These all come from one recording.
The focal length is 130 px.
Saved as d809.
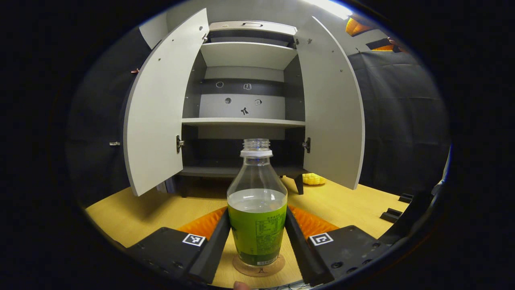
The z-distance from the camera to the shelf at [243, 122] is 42.4 cm.
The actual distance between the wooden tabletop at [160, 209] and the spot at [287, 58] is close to 98.4 cm.
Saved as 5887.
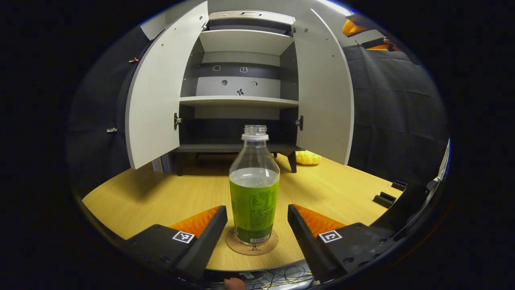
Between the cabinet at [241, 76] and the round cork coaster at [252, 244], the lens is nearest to the round cork coaster.
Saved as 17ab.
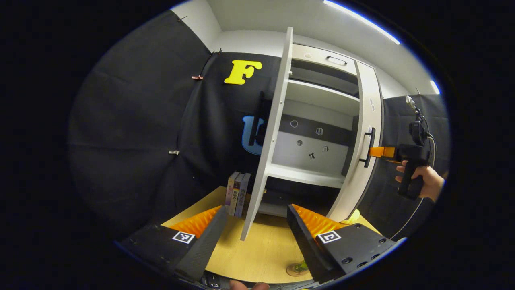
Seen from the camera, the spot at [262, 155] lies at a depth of 25.4 cm.
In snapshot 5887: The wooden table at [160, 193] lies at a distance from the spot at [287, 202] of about 38.9 cm.
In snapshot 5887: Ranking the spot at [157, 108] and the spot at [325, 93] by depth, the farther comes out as the spot at [325, 93].
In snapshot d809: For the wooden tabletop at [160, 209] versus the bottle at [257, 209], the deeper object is the wooden tabletop.
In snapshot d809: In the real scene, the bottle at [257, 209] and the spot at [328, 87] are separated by 40.7 cm, point to point.
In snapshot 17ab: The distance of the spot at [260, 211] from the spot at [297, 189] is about 33.0 cm.
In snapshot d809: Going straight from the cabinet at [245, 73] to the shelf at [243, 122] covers 49.1 cm.
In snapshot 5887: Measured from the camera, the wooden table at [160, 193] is 29.8 cm away.
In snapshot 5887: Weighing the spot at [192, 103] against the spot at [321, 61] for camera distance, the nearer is the spot at [321, 61].
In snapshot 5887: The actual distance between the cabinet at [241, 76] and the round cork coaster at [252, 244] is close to 82.2 cm.
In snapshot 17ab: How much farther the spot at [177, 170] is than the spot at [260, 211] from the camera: 36.3 cm.
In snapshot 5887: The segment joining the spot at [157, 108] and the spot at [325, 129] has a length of 47.1 cm.
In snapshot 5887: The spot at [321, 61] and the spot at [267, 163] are 41.6 cm apart.
